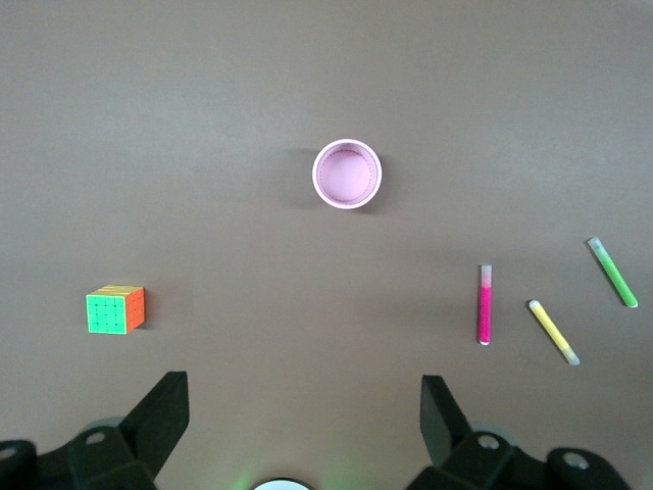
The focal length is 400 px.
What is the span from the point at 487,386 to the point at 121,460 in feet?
2.220

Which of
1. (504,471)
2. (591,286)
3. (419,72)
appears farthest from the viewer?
(591,286)

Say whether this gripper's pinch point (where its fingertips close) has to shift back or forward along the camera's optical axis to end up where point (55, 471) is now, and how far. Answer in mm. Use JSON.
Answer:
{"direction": "back", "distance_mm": 65}

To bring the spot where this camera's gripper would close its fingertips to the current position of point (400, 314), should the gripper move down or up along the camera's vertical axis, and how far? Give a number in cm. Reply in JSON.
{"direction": "down", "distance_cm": 4.5}

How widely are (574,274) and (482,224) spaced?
0.174 meters

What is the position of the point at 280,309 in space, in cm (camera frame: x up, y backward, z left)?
(-9.9, -64.9, 8.1)

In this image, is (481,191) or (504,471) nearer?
(504,471)

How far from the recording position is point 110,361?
0.670 m

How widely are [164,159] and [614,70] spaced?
687 mm

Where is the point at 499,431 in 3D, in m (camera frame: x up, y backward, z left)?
(-0.313, -0.676, -0.293)

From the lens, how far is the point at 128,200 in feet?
2.045

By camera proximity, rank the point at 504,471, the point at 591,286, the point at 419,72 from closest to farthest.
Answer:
the point at 504,471, the point at 419,72, the point at 591,286

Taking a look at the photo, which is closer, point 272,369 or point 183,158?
point 183,158

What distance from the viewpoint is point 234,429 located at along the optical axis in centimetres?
68.5

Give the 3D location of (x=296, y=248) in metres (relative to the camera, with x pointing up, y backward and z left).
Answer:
(0.001, -0.631, 0.053)

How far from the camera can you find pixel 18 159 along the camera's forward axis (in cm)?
61.5

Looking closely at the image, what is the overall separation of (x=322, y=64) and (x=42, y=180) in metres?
0.475

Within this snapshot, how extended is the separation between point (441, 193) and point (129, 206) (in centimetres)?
49.2

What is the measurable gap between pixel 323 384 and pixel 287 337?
4.05 inches

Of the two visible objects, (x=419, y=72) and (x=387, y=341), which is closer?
(x=419, y=72)

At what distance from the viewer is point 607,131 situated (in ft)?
1.940

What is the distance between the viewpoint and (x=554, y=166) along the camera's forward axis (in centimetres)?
60.2

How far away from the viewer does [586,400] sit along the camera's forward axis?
663mm

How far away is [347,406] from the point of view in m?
0.674

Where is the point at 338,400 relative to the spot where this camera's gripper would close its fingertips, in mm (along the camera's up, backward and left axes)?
(-196, -508, -25)

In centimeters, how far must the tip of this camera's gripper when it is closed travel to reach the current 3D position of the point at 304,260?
47.3

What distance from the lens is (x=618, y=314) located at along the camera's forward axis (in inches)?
25.14
